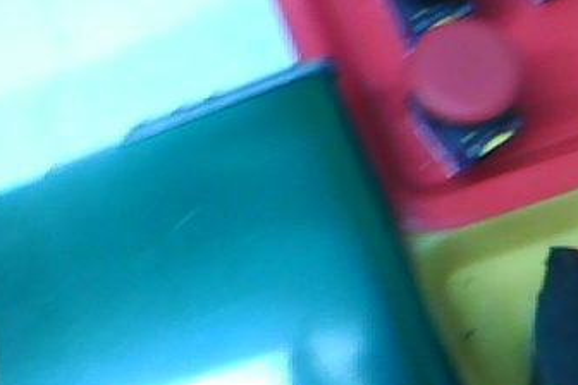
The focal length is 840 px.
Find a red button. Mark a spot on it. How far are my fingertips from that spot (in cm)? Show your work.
Where the fingertips would meet: pixel (281, 320), depth ≈ 11.7 cm
Red button: pixel (465, 69), depth ≈ 28.6 cm
Ahead = object depth - fingertip depth = 28.6 - 11.7 = 16.9 cm
Right of the fingertips ≈ 6.6 cm
Down from the fingertips ≈ -3.8 cm
Total distance = √(ahead² + right² + down²) = √(16.9² + 6.6² + (-3.8)²) = 18.5 cm
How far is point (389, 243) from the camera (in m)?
0.284
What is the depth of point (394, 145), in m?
0.358
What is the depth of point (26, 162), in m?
0.390
